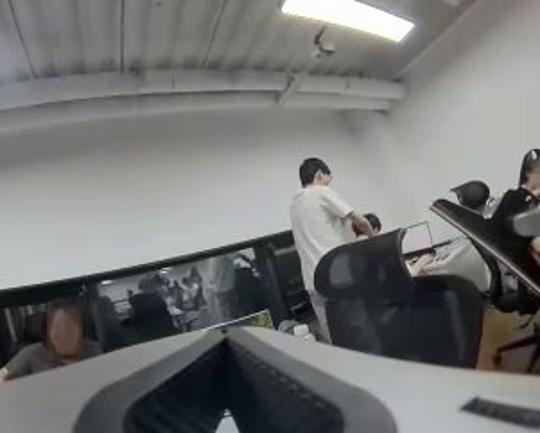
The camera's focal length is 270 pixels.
What's the distance from my viewpoint to the spot at 252,252? No need to be exact.
Answer:
2.3 metres
What's the distance from my viewpoint to the spot at 366,336? No need to be exact.
Answer:
0.7 metres
What's the distance from my viewpoint to the spot at 307,265? No need to be exact.
Answer:
1.6 metres
What's the distance from my viewpoint to the spot at 241,33? No need to be exact.
Answer:
1.8 metres
What's the distance from my viewpoint to the spot at 411,162? No need to be exact.
Answer:
2.7 metres
What's the distance from my viewpoint to the spot at 29,229? No need to be exact.
Answer:
1.4 metres
Where along the depth axis is the spot at 110,327, counting from the camera? No need to be exact.
Answer:
1.6 metres
Compute the norm of the vector from the spot at 110,327 to the spot at 252,252. No need to be exact.
Answer:
1.3 metres
